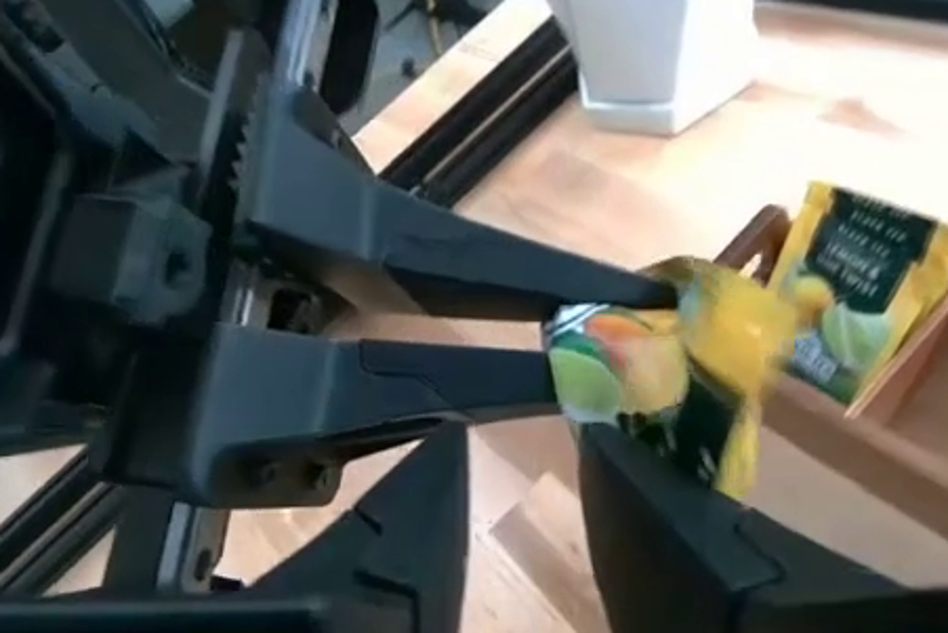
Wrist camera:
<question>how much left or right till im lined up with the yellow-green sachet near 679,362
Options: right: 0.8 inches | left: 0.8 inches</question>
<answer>right: 0.8 inches</answer>
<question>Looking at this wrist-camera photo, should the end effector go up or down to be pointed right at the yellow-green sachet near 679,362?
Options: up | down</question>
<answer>up</answer>
